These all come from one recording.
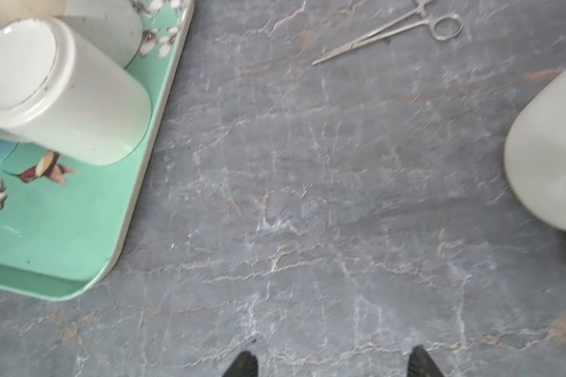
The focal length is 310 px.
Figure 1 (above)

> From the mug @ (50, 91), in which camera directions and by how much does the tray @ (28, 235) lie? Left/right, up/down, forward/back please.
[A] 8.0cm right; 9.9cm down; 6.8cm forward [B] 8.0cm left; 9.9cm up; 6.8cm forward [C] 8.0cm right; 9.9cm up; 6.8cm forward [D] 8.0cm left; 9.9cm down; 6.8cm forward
D
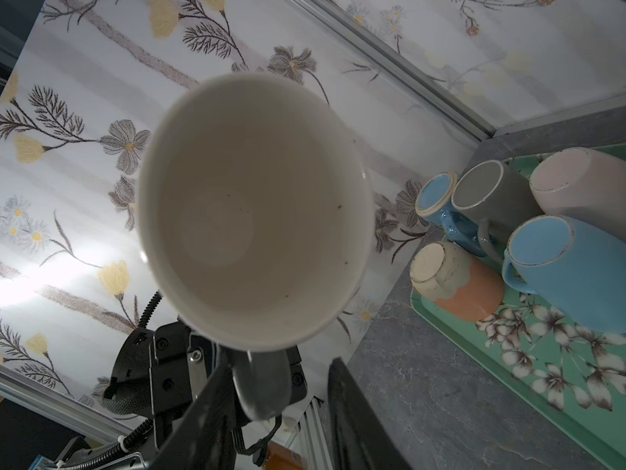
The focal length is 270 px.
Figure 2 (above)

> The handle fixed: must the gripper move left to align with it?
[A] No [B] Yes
A
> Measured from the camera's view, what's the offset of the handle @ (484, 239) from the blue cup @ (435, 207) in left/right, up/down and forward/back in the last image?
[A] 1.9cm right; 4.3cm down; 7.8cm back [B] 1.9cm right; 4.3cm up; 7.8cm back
A
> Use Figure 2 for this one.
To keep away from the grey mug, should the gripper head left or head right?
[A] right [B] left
B
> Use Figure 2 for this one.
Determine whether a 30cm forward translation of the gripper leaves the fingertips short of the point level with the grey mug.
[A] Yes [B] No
B
